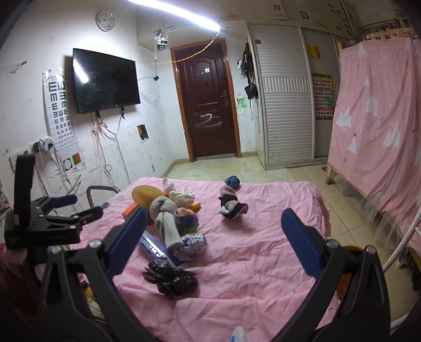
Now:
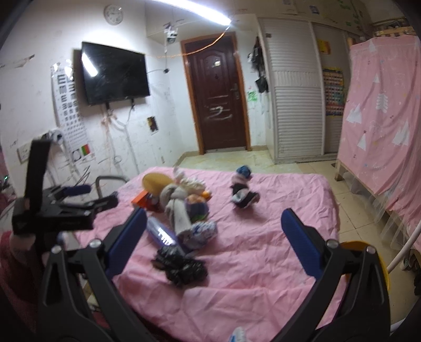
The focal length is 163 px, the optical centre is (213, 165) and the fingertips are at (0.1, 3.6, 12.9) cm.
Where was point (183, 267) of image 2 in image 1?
[174, 279]
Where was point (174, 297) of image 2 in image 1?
[167, 308]
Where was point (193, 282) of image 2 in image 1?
[184, 293]
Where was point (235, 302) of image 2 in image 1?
[225, 312]
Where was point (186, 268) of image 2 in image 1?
[177, 280]
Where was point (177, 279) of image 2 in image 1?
[168, 291]
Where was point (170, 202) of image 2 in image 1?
[160, 215]
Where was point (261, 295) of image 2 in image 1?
[250, 305]
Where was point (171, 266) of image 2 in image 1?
[162, 279]
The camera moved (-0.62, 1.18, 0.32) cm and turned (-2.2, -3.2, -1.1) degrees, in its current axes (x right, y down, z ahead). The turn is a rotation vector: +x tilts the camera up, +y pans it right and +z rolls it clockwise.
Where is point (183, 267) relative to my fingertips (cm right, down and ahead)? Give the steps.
Same point in image 1: (174, 279)
Lens distortion: too large to triangulate
Depth ≈ 16.9 cm
Right of the camera ≈ -3.7 cm
Down from the camera ≈ 12.5 cm
From the fingertips = (right, down, depth) - fingertips = (-3.7, 12.5, 16.9) - (0.1, 3.6, 12.9) = (-3.8, 8.9, 4.0) cm
Between the fingers? no
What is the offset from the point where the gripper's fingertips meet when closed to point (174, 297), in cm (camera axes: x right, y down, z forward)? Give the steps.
Same point in image 1: (167, 308)
Lens distortion: too large to triangulate
Depth ≈ 14.4 cm
Right of the camera ≈ -4.7 cm
Down from the camera ≈ 15.9 cm
From the fingertips = (right, down, depth) - fingertips = (-4.7, 15.9, 14.4) - (0.1, 3.6, 12.9) = (-4.8, 12.3, 1.5) cm
Between the fingers? no
